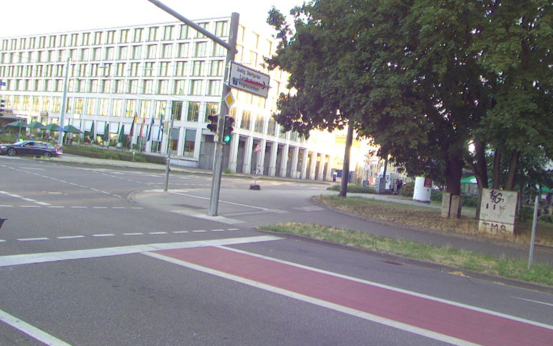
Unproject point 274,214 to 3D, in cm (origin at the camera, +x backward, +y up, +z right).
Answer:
(-1683, -149, -5)

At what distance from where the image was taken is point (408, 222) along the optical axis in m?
17.1

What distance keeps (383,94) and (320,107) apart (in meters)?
5.32

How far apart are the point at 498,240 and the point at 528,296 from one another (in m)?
6.90

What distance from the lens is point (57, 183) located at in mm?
18573

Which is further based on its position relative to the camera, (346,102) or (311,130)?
(311,130)

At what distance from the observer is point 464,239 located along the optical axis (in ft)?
49.0

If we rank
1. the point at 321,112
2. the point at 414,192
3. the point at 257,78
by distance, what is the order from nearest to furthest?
the point at 257,78 < the point at 321,112 < the point at 414,192

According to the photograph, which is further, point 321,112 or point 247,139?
point 247,139

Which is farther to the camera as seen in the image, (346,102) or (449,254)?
(346,102)

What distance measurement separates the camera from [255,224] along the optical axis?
1388cm

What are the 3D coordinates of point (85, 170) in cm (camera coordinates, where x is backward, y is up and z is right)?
(-2729, 16, -1136)

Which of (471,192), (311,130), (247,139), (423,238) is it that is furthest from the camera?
(247,139)

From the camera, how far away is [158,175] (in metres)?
32.1

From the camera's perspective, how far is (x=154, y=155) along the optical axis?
251 ft

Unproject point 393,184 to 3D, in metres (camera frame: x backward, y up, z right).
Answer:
(-53.38, -1.35, 13.95)

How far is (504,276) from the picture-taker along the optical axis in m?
9.31

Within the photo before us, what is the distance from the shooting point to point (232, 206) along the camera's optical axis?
59.4ft

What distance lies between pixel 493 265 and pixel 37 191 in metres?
14.0

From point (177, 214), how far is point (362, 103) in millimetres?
6791

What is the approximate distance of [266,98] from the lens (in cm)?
1568

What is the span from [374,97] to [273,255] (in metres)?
6.50

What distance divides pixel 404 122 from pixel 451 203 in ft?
21.4
